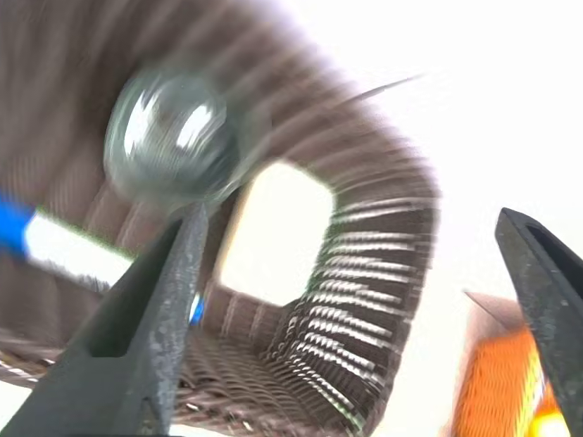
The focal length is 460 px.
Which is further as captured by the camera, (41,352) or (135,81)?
(135,81)

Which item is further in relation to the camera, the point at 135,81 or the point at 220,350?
the point at 220,350

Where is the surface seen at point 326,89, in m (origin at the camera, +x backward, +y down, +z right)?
(-0.289, -0.082, 0.023)

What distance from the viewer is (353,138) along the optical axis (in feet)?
0.99

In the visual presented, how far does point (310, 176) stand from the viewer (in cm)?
36.0

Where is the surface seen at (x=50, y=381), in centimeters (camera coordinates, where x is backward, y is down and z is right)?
(-7.2, 2.6, -3.8)

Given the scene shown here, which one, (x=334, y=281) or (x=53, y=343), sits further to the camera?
(x=334, y=281)

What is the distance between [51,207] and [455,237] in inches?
12.96

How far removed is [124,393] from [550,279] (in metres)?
0.09

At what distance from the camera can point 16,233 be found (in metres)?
0.26

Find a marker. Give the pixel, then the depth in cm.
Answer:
(32,237), 26.5 cm

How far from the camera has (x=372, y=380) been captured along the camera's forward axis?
0.30m

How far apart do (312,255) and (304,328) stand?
0.198ft

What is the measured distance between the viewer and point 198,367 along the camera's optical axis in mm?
255

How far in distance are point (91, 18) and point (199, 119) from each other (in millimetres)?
76

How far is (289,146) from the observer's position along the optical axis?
0.33m

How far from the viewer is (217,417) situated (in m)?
0.23

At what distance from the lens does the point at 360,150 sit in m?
0.31
